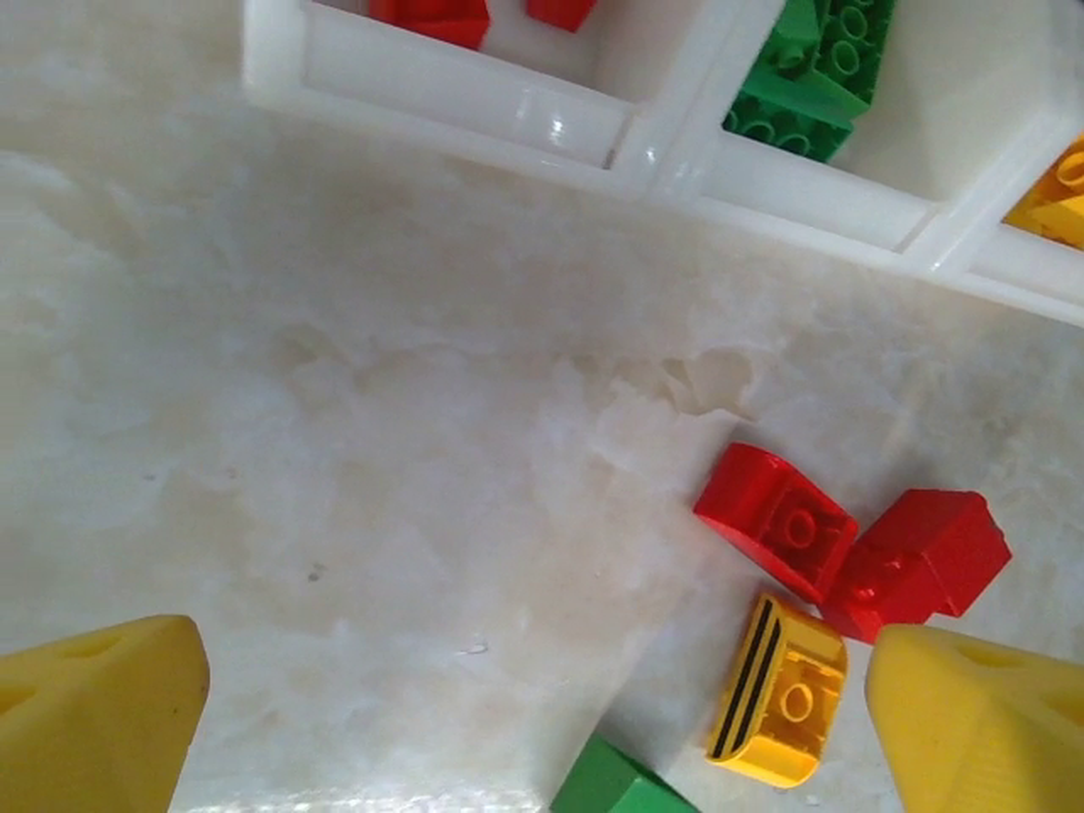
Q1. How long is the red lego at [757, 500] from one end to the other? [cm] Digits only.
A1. 6.0

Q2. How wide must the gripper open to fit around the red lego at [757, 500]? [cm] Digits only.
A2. 3.4

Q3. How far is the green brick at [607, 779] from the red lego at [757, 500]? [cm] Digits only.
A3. 10.4

